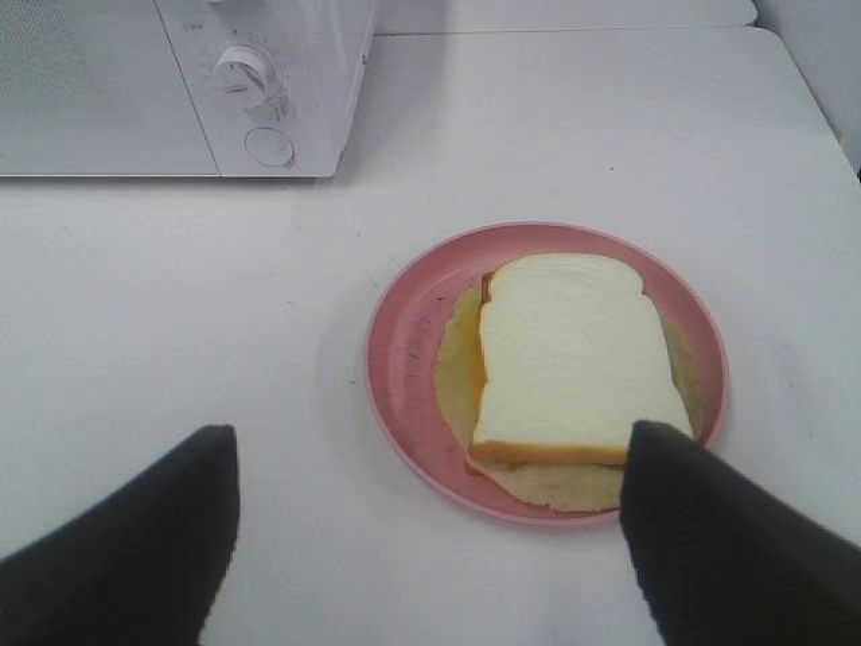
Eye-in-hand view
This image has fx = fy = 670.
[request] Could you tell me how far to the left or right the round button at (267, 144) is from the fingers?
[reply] Measured left/right from the fingertips, the round button at (267, 144) sits 11.4cm left.
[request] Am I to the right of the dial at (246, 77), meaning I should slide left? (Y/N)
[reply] Y
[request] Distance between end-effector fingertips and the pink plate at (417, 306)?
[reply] The distance from the fingertips to the pink plate is 32.3cm.
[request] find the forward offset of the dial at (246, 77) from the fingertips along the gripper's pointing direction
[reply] The dial at (246, 77) lies ahead of the gripper tips, along the gripper axis, by 36.7cm.
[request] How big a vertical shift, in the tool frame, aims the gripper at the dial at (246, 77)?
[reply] The TCP, moving up or down in the tool frame to center on the dial at (246, 77), needs to go 4.9cm up.
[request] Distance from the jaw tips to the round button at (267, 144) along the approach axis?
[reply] Depth-wise, along the approach, the round button at (267, 144) lies in front of the fingers by 41.5cm.
